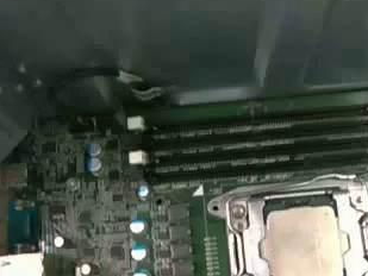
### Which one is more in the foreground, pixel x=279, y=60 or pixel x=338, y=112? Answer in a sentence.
Looking at pixel x=279, y=60 and pixel x=338, y=112, what sits nearer the lens is pixel x=279, y=60.

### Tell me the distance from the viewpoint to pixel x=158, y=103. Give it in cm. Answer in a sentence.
The distance between the lens and pixel x=158, y=103 is 28.9 cm.

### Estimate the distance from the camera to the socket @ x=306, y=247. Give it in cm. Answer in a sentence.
Along the camera's viewing axis, the socket @ x=306, y=247 is 26.0 cm out.

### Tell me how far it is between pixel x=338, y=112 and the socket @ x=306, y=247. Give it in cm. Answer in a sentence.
The straight-line distance between pixel x=338, y=112 and the socket @ x=306, y=247 is 8.4 cm.

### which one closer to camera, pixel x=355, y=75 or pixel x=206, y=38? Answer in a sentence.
Of pixel x=355, y=75 and pixel x=206, y=38, the camera is closer to pixel x=206, y=38.

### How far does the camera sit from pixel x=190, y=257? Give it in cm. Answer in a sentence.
Along the camera's viewing axis, pixel x=190, y=257 is 27.0 cm out.

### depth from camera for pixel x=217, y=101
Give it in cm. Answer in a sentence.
Pixel x=217, y=101 lies at roughly 29.1 cm from the camera.

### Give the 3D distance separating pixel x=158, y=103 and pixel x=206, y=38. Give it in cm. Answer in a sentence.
Pixel x=158, y=103 and pixel x=206, y=38 are 7.5 cm apart.

